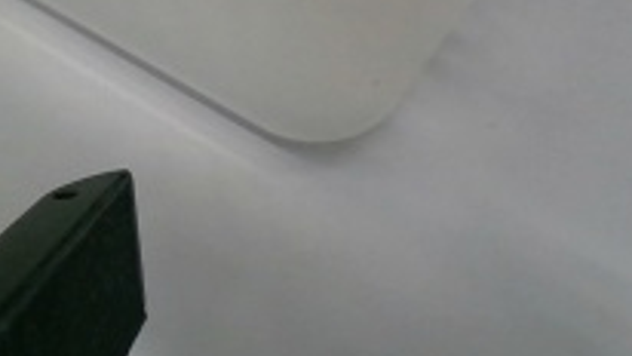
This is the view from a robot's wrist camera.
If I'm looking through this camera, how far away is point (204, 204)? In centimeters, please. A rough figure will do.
Point (204, 204) sits about 15 cm away.
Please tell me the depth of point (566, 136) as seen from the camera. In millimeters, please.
It's about 178 mm away.
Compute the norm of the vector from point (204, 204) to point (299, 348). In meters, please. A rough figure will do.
They're about 0.04 m apart.
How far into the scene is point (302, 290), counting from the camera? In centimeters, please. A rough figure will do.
Estimated at 15 cm.
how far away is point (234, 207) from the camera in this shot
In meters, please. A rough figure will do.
Its depth is about 0.16 m.
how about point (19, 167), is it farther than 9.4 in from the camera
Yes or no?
no
